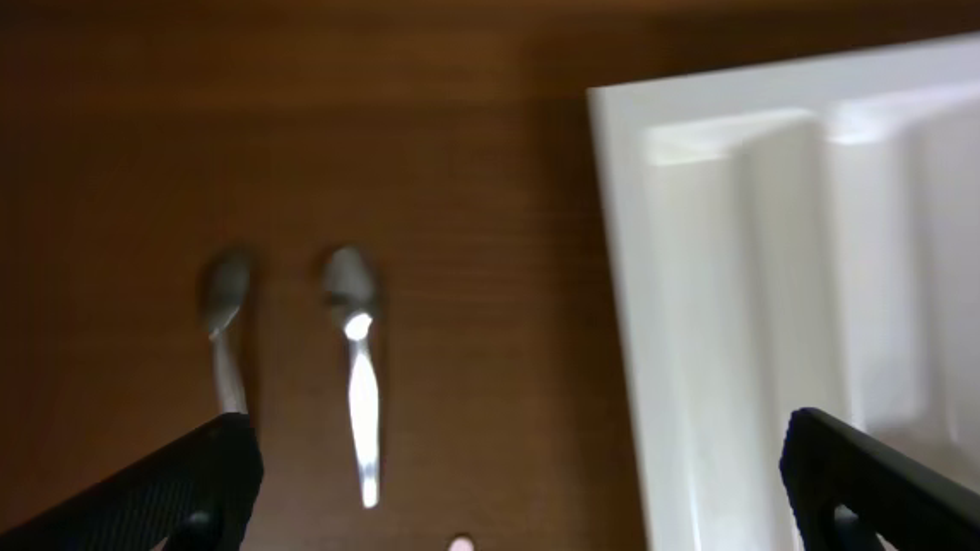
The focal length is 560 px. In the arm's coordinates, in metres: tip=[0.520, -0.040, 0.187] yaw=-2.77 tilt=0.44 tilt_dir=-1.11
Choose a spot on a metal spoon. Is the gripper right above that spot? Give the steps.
Metal spoon: at (349, 283)
Where the gripper would land: (538, 302)
Gap right in the picture ≈ -0.100 m
Gap up in the picture ≈ 0.009 m
Picture right, in the arm's axes = (cos(yaw), sin(yaw)) = (cos(-2.77), sin(-2.77)) = (-0.932, -0.363)
Picture up, in the arm's axes = (-sin(yaw), cos(yaw)) = (0.363, -0.932)
Move = gap right × picture right + gap up × picture up = -0.100 × (-0.932, -0.363) + 0.009 × (0.363, -0.932) = (0.096, 0.028) m
Goal = tip + move = (0.520, -0.040) + (0.096, 0.028) = (0.616, -0.012) m
Length of the move = √(0.096² + 0.028²) = 0.100 m
Lined up (within 0.02 m)? 0.100 ≥ 0.02, so no
